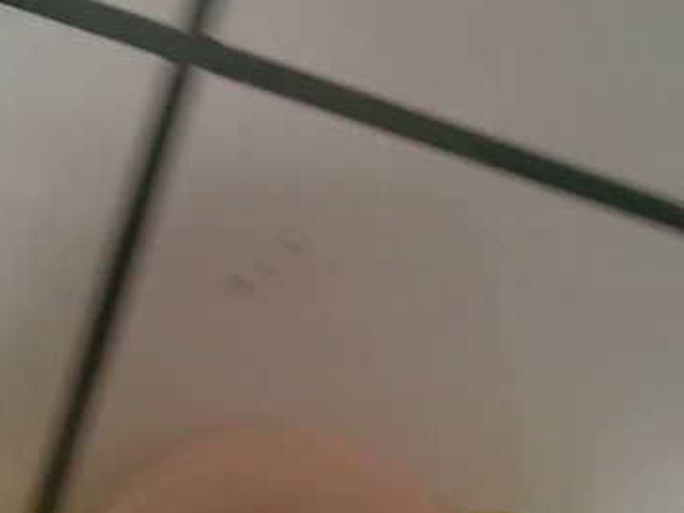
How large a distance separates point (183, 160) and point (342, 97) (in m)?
0.02

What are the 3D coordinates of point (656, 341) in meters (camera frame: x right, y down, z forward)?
(0.041, 0.011, 0.105)

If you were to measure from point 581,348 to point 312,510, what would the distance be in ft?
0.15

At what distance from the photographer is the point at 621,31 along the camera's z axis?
10.2 cm

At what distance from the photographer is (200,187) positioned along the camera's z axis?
9.3 cm

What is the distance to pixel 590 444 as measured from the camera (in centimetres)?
10.4

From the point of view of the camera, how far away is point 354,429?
9.8 centimetres

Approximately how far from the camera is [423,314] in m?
0.10

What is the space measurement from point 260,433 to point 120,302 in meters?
0.02

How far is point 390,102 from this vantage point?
0.10m

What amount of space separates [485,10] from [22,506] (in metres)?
0.09

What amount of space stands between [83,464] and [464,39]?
2.82 inches

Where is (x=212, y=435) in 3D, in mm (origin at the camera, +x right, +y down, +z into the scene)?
(-16, 23, 94)

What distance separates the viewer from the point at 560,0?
100mm

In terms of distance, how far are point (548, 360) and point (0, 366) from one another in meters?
0.07

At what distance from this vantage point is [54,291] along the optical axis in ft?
0.30

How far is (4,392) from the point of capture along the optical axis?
0.09 m

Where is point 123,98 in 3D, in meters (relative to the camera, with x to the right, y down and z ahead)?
(-0.027, -0.019, 0.091)
